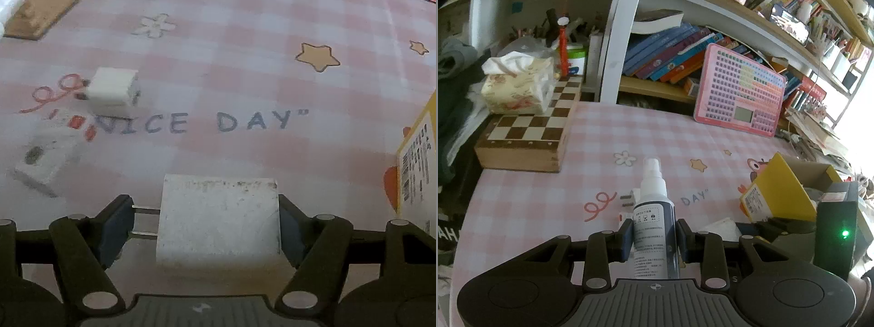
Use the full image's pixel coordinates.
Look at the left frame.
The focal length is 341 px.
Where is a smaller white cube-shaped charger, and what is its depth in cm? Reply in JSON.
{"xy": [113, 90], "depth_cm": 20.7}
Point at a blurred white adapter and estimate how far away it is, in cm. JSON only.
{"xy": [47, 159], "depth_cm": 19.0}
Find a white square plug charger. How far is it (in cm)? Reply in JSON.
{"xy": [219, 225], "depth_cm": 12.3}
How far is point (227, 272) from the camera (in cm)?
11.9
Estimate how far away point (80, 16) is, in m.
0.31
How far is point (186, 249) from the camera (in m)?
0.12
